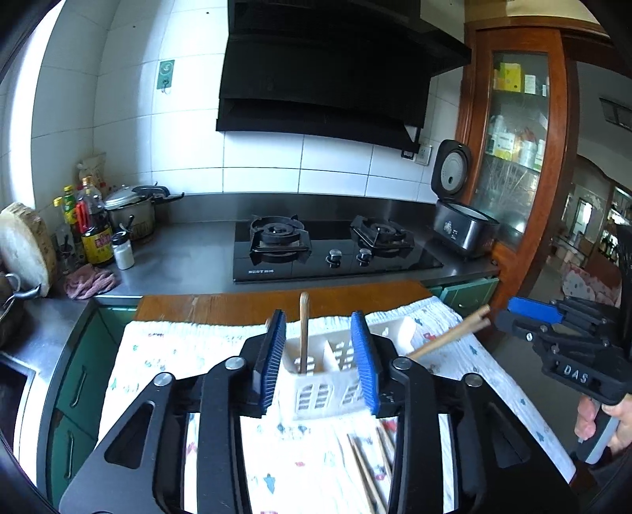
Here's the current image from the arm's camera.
### What's the z-distance of the white caddy at (324, 390) from the camera?
0.265 meters

### What's the z-distance of point (444, 232) from the camera?
0.996 meters

### What's the z-distance of point (298, 269) from the camera?
0.736 meters

### What's the z-distance of point (261, 154) from the camera?
0.933 meters

